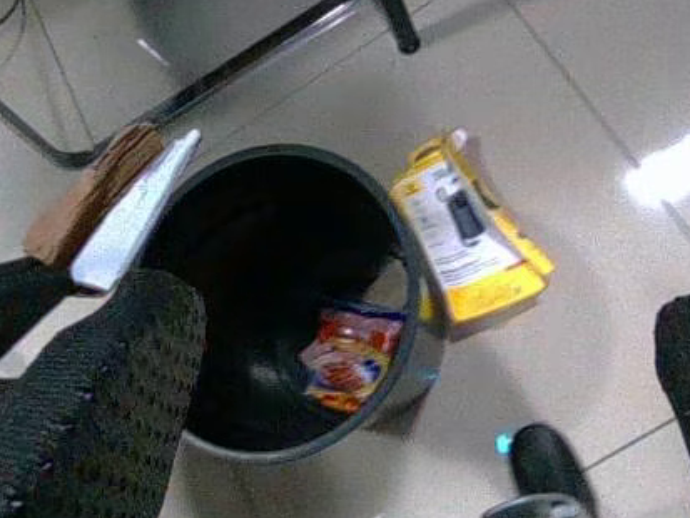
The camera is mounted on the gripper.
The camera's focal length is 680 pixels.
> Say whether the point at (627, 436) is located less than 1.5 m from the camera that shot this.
yep
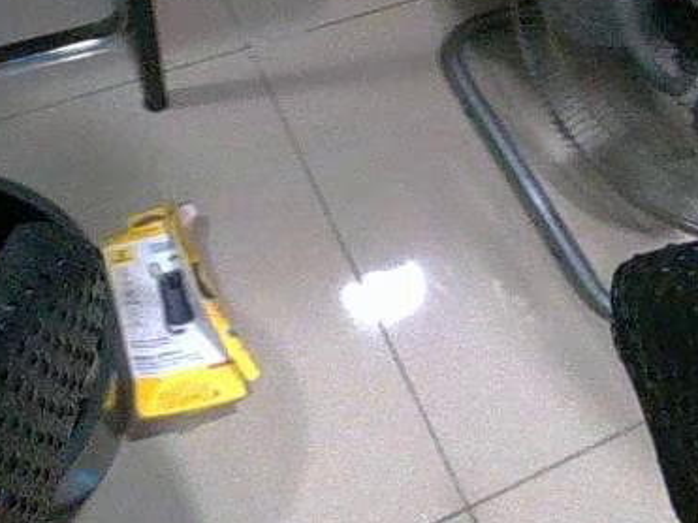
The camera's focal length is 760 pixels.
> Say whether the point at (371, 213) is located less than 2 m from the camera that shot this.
yep
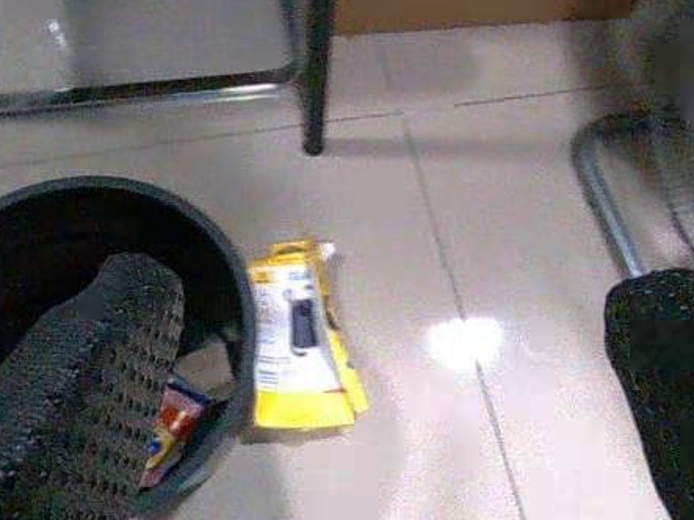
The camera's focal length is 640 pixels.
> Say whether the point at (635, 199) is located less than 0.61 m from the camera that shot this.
nope
